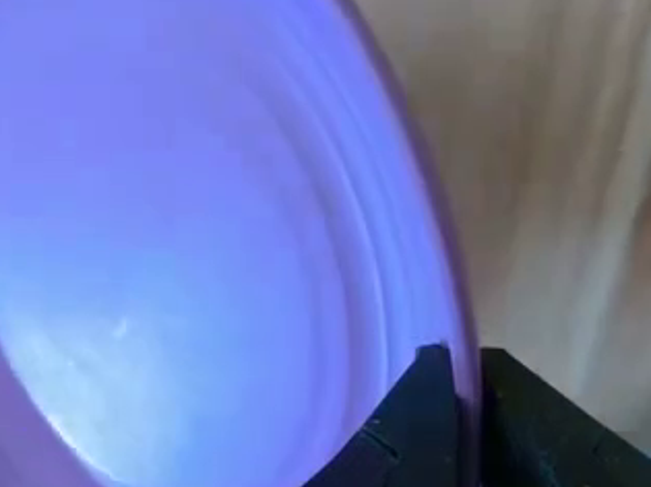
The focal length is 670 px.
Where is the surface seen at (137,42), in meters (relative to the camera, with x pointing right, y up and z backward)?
(-0.035, 0.038, -0.133)

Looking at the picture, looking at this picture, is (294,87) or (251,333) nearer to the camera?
(294,87)

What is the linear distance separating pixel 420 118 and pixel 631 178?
0.058 metres

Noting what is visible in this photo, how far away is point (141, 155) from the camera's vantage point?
143 mm

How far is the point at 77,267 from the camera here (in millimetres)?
163

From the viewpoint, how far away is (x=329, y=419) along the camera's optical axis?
135 mm

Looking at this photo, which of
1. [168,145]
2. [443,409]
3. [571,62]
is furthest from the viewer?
[571,62]

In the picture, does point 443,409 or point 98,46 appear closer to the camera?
point 443,409

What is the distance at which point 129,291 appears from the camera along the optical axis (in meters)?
0.157

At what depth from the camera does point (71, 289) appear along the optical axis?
16.6 cm

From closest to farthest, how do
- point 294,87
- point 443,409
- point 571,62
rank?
point 443,409 < point 294,87 < point 571,62

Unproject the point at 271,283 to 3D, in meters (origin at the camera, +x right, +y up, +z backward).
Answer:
(-0.010, -0.008, -0.136)

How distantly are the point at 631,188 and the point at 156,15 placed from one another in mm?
120

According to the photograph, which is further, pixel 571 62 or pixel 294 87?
pixel 571 62

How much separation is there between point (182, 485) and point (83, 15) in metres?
0.105

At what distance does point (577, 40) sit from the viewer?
0.532 ft

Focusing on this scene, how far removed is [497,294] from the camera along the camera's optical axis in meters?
0.186

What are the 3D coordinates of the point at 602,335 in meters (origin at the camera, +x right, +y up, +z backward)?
(0.077, -0.026, -0.178)

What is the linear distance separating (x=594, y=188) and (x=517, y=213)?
0.070 feet

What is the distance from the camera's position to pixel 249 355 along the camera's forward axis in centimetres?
14.4

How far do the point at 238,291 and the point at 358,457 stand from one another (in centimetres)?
7.7

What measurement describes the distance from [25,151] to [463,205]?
10.8 cm

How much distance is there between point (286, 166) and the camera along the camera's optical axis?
125 millimetres
